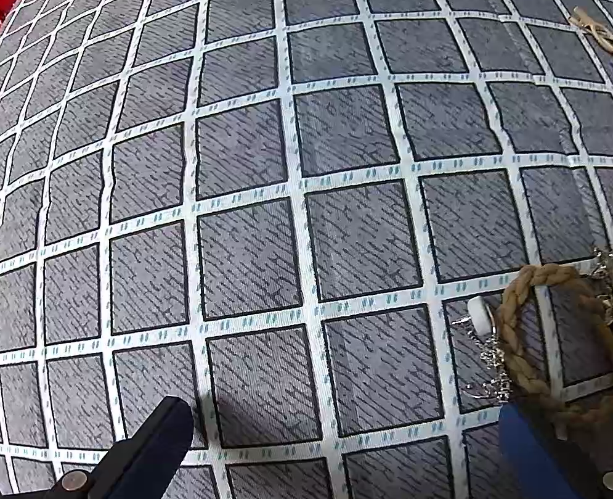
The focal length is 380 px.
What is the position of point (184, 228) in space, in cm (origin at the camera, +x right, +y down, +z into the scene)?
(-4.2, -0.8, 12.7)

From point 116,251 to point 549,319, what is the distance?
0.501 ft

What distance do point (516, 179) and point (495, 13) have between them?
0.094 metres

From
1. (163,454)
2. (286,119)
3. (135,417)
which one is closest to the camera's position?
(163,454)

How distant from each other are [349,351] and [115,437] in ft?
0.292

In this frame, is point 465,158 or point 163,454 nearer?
point 163,454

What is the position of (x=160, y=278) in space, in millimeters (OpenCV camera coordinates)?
(-50, 9, 124)

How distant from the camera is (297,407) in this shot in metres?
0.107

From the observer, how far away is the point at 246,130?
13.4cm

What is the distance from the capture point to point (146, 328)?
0.120m

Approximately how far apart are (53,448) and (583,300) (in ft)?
0.678

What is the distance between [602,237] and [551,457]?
0.086 m

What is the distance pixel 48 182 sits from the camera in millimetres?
144

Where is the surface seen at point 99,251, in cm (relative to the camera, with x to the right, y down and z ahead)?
(-7.9, -0.1, 13.0)

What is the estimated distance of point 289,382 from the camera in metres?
0.109

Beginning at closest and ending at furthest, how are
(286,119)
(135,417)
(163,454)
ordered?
(163,454), (135,417), (286,119)

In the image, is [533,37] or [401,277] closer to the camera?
[401,277]

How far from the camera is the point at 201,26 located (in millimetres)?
155

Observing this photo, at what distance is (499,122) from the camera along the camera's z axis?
12.4 cm

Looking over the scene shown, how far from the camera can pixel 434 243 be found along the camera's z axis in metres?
0.115

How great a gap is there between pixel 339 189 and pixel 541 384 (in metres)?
0.091

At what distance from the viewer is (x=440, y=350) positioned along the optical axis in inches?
4.18
